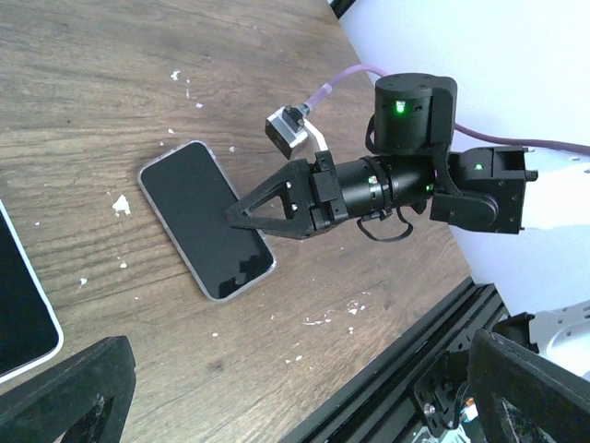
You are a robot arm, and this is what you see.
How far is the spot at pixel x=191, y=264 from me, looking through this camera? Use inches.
13.3 inches
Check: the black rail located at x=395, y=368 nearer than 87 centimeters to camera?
Yes
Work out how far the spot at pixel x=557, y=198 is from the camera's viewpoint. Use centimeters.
29.7 centimeters
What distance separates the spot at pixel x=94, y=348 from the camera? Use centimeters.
8.2 centimeters
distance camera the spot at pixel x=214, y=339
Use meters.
0.332 meters
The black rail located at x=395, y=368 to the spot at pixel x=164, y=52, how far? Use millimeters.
497 millimeters
